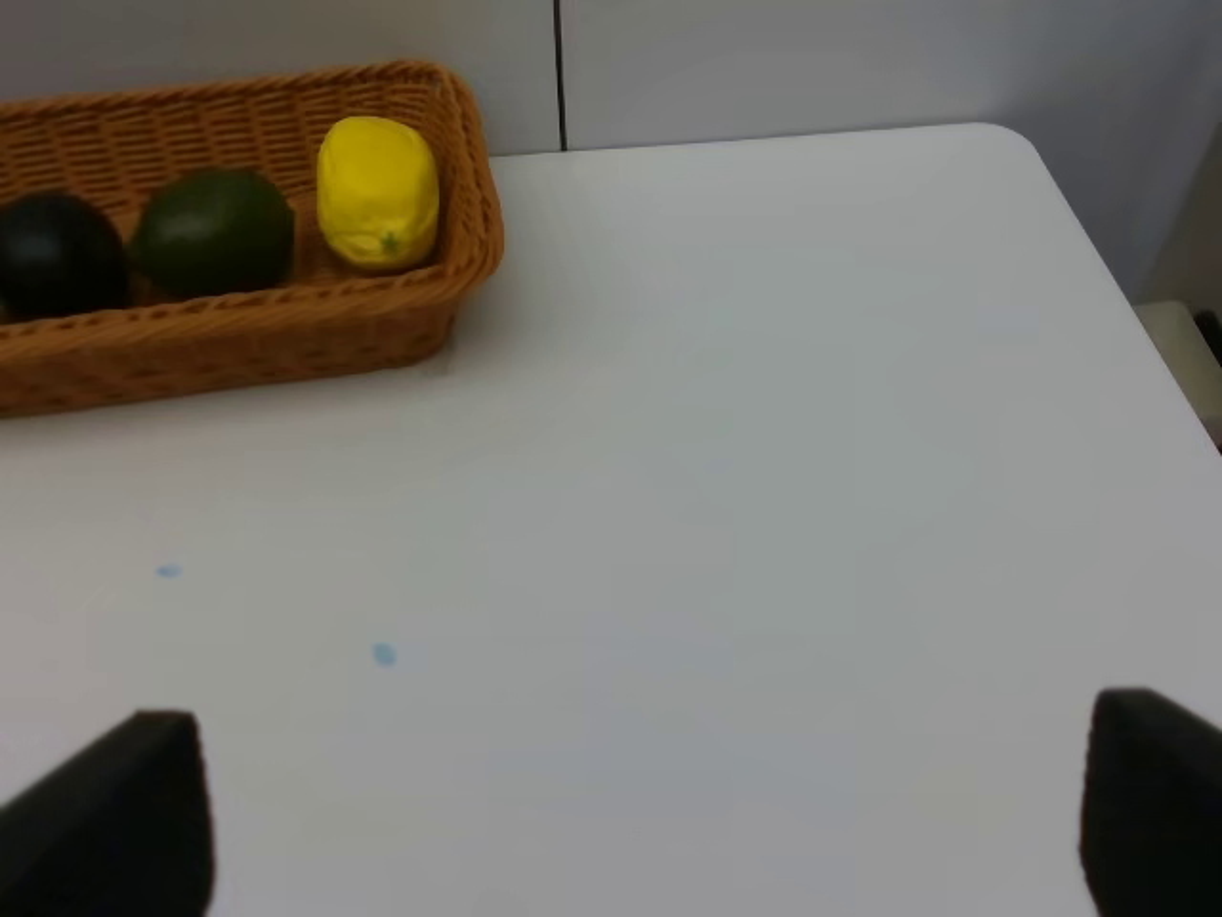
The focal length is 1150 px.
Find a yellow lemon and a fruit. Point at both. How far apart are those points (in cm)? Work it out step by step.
Yellow lemon: pixel (379, 191), depth ≈ 54.1 cm
Fruit: pixel (214, 234), depth ≈ 52.2 cm
Gap in the image plane ≈ 7.4 cm
Depth gap = 54.1 - 52.2 = 1.9 cm
Distance = sqrt(gap in the image plane^2 + depth gap^2) = sqrt(7.4^2 + 1.9^2) = 7.6 cm
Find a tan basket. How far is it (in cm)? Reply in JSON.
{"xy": [100, 148], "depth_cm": 59.7}
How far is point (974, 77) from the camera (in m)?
0.672
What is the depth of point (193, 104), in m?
0.598
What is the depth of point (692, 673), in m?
0.438
